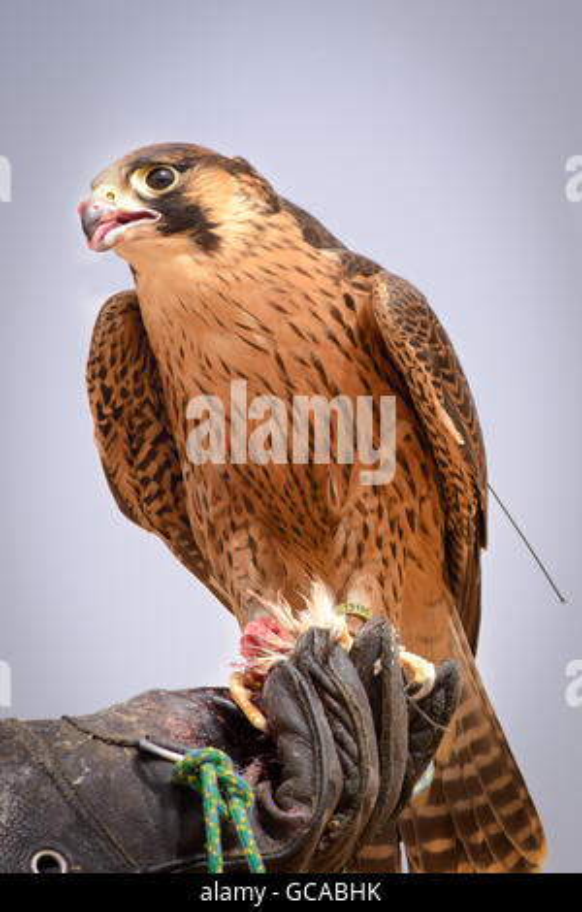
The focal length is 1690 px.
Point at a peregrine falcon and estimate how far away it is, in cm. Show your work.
Pixel: (301, 511)
Endpoints: (138, 150), (528, 866)
Size in the image = sqrt((528 - 138)**2 + (866 - 150)**2) = 815 px
Actual size ~ 39.0 cm
Depth = focal length * actual size / size in the image = 1690 * 39.0 / 815 = 80.9 cm
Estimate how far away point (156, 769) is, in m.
0.626
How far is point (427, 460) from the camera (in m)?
0.819
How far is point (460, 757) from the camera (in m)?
0.824
